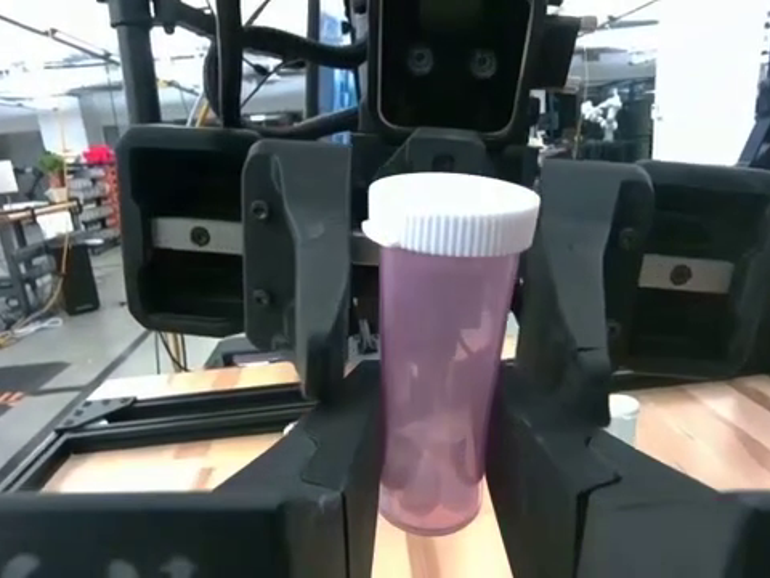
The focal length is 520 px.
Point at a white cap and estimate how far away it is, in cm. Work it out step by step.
Location: (440, 214)
Edges: (368, 204), (534, 225)
Size in the image = √((534 − 368)² + (225 − 204)²) = 167 px
Real size ≈ 2.4 cm
Depth = focal length × real size / size in the image = 520 × 2.4 / 167 = 7.5 cm
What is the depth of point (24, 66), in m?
4.117
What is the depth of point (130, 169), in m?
0.142
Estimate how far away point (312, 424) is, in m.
0.076
